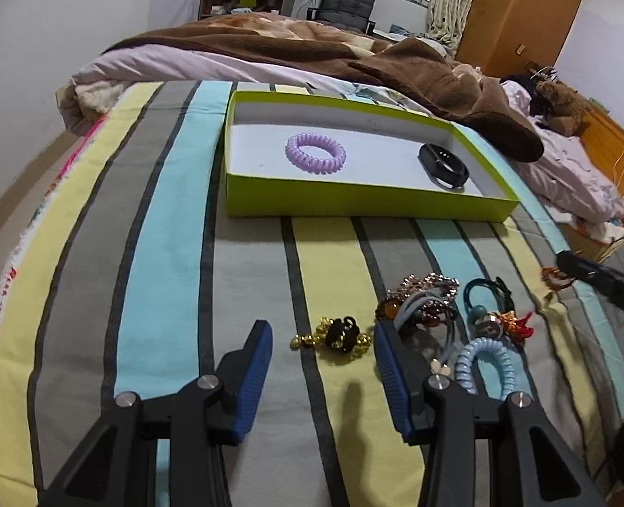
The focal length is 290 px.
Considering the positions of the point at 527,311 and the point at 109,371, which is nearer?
the point at 109,371

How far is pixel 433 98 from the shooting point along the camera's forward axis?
58.2 cm

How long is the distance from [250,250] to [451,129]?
0.314 meters

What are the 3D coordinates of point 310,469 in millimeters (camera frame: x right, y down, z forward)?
(-2, 97, 102)

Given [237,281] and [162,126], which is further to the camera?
[162,126]

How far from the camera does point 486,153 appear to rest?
0.375 m

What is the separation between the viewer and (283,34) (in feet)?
2.293

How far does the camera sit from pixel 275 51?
59.6 centimetres

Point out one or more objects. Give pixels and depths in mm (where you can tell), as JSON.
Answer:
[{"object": "purple coil tie", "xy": [315, 152]}, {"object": "black-and-gold hair tie", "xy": [342, 337]}, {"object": "black band", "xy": [445, 165]}, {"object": "striped bed cover", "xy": [162, 259], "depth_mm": 154}]

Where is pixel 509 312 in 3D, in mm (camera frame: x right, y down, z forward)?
(141, 42, 167)

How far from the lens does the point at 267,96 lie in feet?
0.850

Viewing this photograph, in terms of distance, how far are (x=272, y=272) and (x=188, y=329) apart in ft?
0.192

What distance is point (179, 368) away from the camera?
0.119 m

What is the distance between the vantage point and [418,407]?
69 millimetres

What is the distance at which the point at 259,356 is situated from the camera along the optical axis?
0.320 feet

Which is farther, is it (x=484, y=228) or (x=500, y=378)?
(x=484, y=228)

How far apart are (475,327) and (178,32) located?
831mm

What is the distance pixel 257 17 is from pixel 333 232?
1.463 metres
